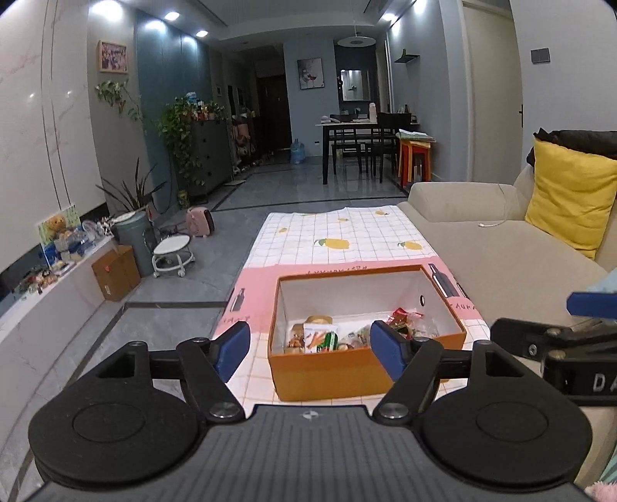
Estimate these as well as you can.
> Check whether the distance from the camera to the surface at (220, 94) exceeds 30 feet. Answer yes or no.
no
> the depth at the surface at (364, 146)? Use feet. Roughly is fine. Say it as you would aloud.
thirteen feet
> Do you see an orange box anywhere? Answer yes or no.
yes
